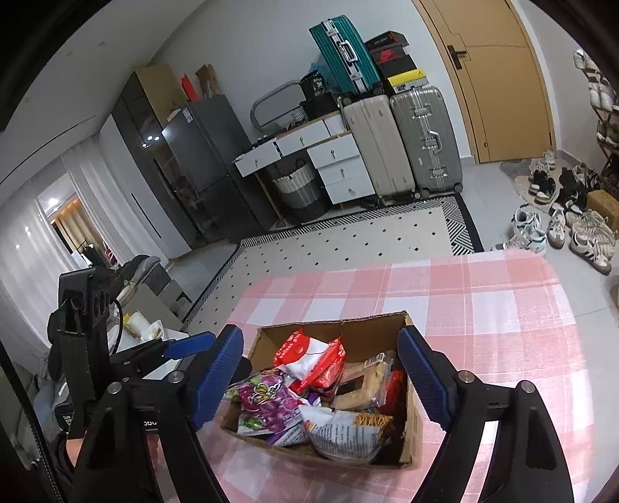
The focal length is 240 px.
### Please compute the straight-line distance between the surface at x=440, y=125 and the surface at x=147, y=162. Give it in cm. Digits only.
341.8

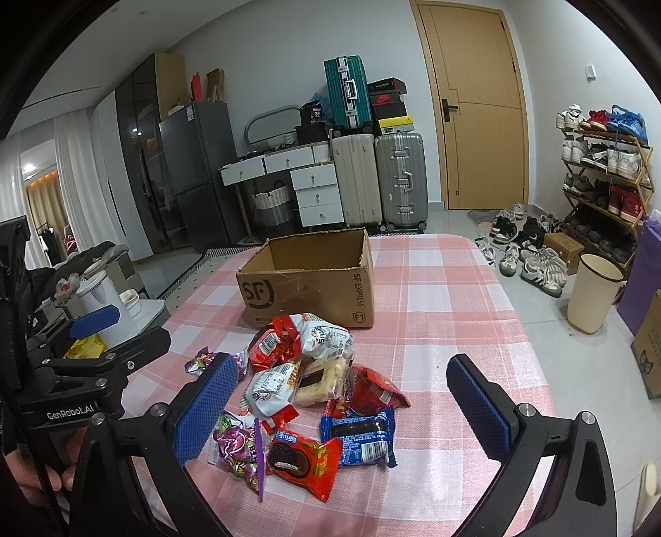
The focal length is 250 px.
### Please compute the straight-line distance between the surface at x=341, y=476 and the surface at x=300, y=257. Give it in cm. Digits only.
44.0

